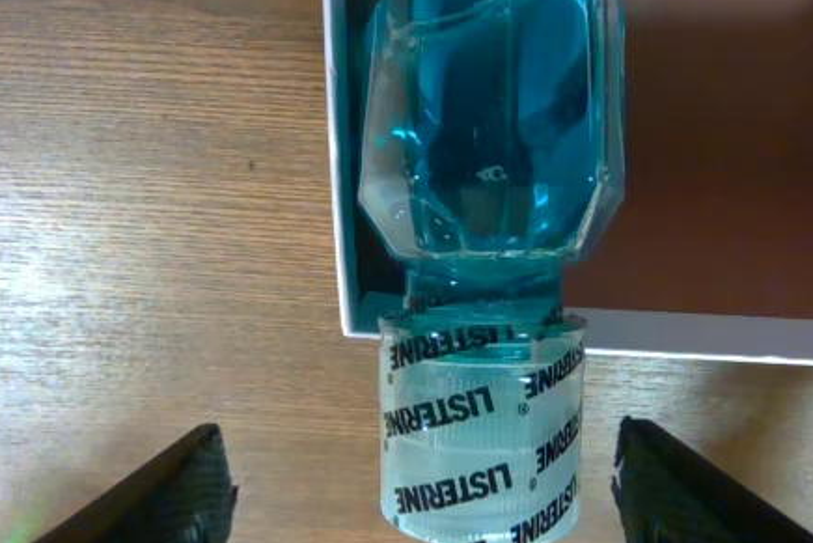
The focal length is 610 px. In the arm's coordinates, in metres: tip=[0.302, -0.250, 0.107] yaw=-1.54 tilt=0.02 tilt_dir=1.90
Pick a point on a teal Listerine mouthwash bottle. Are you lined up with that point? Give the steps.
Teal Listerine mouthwash bottle: at (493, 135)
Going straight down, the gripper lands at: (424, 454)
Offset right in the image ~ 0.009 m
Offset up in the image ~ 0.050 m
Image right, in the arm's axes = (cos(yaw), sin(yaw)) = (cos(-1.54), sin(-1.54)) = (0.031, -1.000)
Image up, in the arm's axes = (-sin(yaw), cos(yaw)) = (1.000, 0.031)
Move = offset right * image right + offset up * image up = 0.009 * (0.031, -1.000) + 0.050 * (1.000, 0.031) = (0.050, -0.007) m
Goal = tip + move = (0.302, -0.250) + (0.050, -0.007) = (0.352, -0.257) m
Distance to move = sqrt(0.050**2 + (-0.007)**2) = 0.050 m
Lined up (within 0.02 m)? 0.050 >= 0.02, so no
